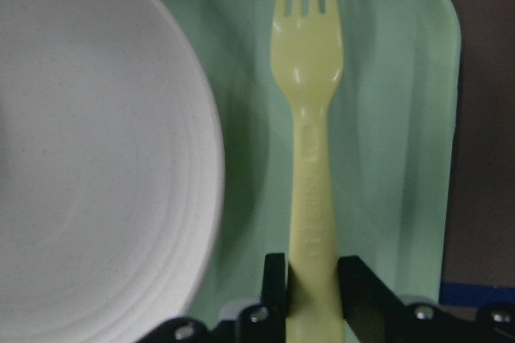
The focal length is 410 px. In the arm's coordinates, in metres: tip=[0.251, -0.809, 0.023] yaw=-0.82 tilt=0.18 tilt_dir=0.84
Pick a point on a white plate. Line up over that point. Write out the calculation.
White plate: pixel (113, 169)
Going straight down, the gripper lands at: (316, 279)
Gap right in the picture ≈ -0.085 m
Gap up in the picture ≈ 0.044 m
Picture right, in the arm's axes = (cos(yaw), sin(yaw)) = (cos(-0.82), sin(-0.82)) = (0.682, -0.731)
Picture up, in the arm's axes = (-sin(yaw), cos(yaw)) = (0.731, 0.682)
Move = gap right * picture right + gap up * picture up = -0.085 * (0.682, -0.731) + 0.044 * (0.731, 0.682) = (-0.026, 0.092) m
Target = tip + move = (0.251, -0.809) + (-0.026, 0.092) = (0.225, -0.717) m
Distance to move = sqrt((-0.026)^2 + 0.092^2) = 0.096 m
Lined up before moving (within 0.02 m)? 0.096 >= 0.02, so no
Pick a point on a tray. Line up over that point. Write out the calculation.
Tray: pixel (394, 103)
Going straight down, the gripper lands at: (316, 279)
Gap right in the picture ≈ 0.036 m
Gap up in the picture ≈ 0.070 m
Picture right, in the arm's axes = (cos(yaw), sin(yaw)) = (cos(-0.82), sin(-0.82)) = (0.682, -0.731)
Picture up, in the arm's axes = (-sin(yaw), cos(yaw)) = (0.731, 0.682)
Move = gap right * picture right + gap up * picture up = 0.036 * (0.682, -0.731) + 0.070 * (0.731, 0.682) = (0.076, 0.021) m
Target = tip + move = (0.251, -0.809) + (0.076, 0.021) = (0.327, -0.788) m
Distance to move = sqrt(0.076^2 + 0.021^2) = 0.079 m
Lined up before moving (within 0.02 m)? 0.079 >= 0.02, so no
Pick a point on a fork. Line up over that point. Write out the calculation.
Fork: pixel (306, 54)
Going straight down, the gripper lands at: (316, 279)
Gap right in the picture ≈ -0.002 m
Gap up in the picture ≈ 0.091 m
Picture right, in the arm's axes = (cos(yaw), sin(yaw)) = (cos(-0.82), sin(-0.82)) = (0.682, -0.731)
Picture up, in the arm's axes = (-sin(yaw), cos(yaw)) = (0.731, 0.682)
Move = gap right * picture right + gap up * picture up = -0.002 * (0.682, -0.731) + 0.091 * (0.731, 0.682) = (0.065, 0.064) m
Target = tip + move = (0.251, -0.809) + (0.065, 0.064) = (0.316, -0.745) m
Distance to move = sqrt(0.065^2 + 0.064^2) = 0.091 m
Lined up before moving (within 0.02 m)? 0.091 >= 0.02, so no
